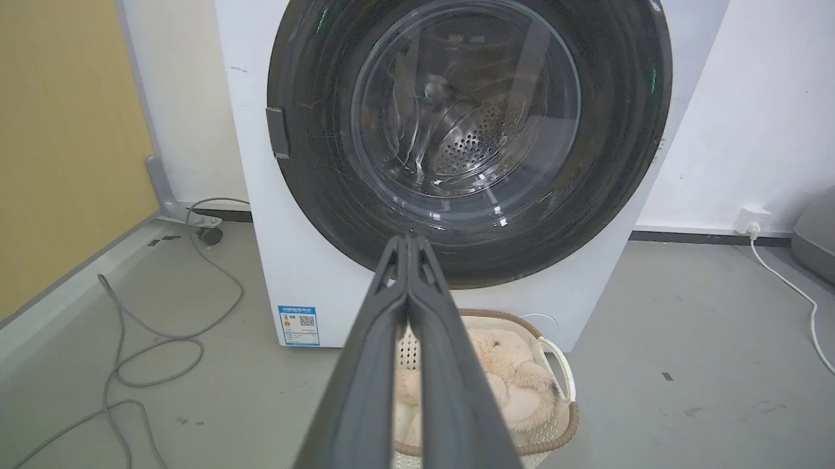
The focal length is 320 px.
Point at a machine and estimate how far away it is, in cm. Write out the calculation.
Position in the image: (459, 122)
Edge pixels: (244, 175), (656, 175)
Size in pixels = 656 − 244 = 412 px
Actual size ≈ 61.2 cm
Distance from the camera = focal length × actual size ÷ size in pixels = 320 × 61.2 ÷ 412 = 47.5 cm
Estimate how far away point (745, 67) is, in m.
0.87
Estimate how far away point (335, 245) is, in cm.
48.8
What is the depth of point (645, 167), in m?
0.42
